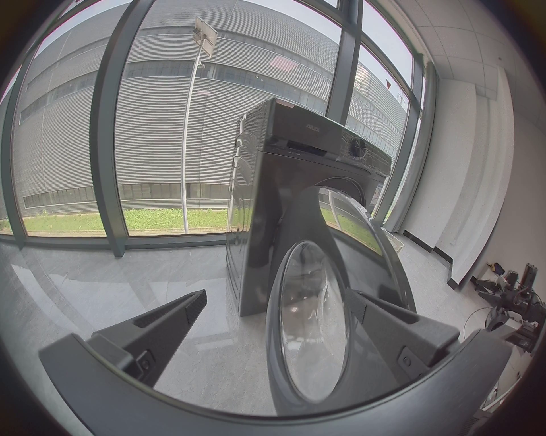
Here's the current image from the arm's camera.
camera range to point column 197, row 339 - 0.47 metres
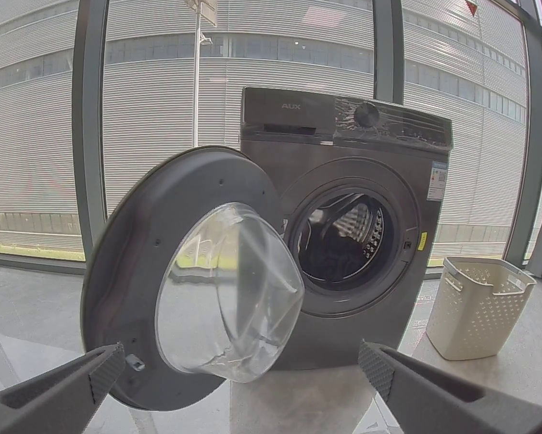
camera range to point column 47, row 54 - 0.86 metres
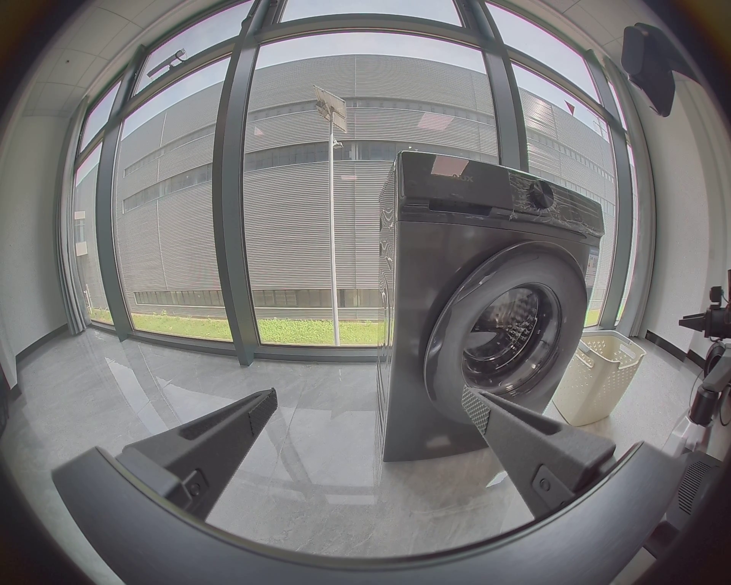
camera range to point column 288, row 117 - 0.77 metres
